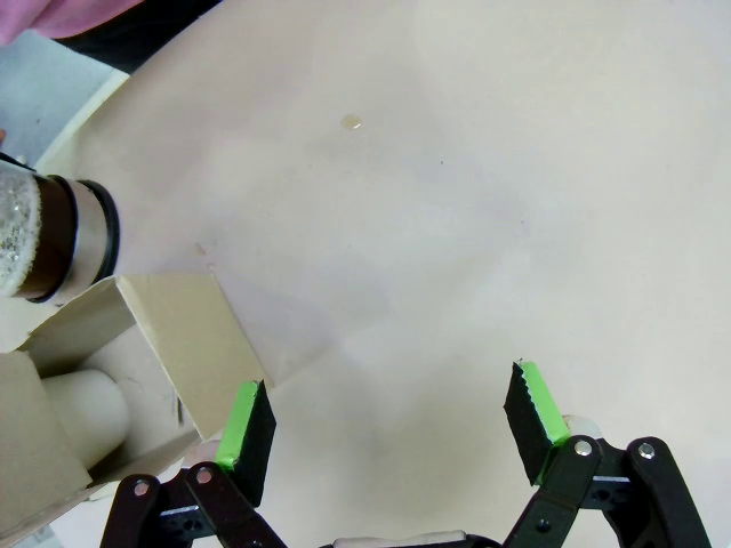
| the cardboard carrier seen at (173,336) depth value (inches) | 6.9 |
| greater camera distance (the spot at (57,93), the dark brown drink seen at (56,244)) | spot at (57,93) |
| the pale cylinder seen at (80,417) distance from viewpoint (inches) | 8.0 |
